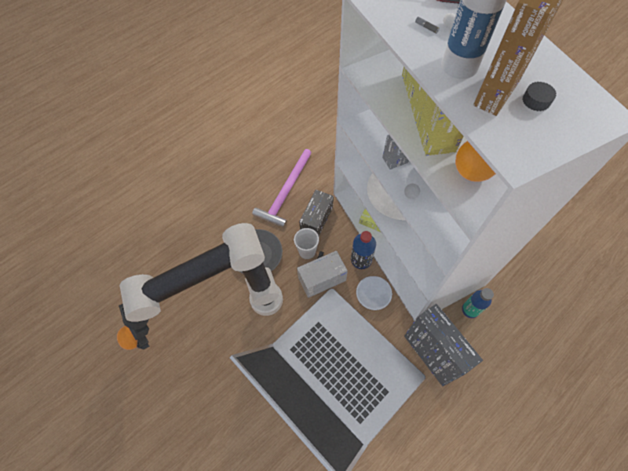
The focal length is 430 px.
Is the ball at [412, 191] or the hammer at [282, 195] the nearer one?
ball

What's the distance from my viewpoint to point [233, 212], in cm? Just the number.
138.8

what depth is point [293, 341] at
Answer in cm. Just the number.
118.7

